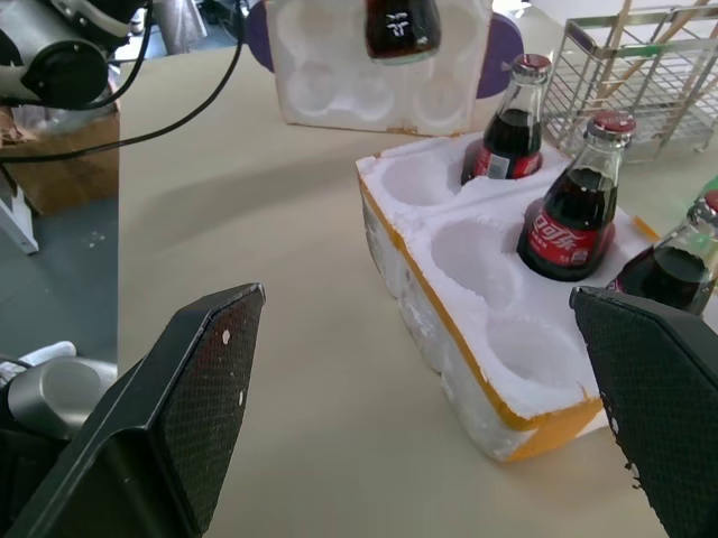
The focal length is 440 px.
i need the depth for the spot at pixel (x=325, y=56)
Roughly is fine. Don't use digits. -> Twenty-one inches.
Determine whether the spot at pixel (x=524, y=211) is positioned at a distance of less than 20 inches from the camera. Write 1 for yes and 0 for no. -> 1
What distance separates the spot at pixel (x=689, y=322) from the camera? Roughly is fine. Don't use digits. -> Three inches.
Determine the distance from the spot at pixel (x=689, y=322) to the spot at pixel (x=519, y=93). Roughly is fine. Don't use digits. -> Twelve inches.
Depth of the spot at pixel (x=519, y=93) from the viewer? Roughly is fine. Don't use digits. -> Thirteen inches.
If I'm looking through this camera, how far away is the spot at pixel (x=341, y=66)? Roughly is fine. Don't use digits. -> Twenty-one inches.
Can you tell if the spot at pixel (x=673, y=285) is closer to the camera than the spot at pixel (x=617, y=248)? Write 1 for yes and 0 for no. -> 1
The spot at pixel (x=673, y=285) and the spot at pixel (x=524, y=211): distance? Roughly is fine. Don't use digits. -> Five inches.
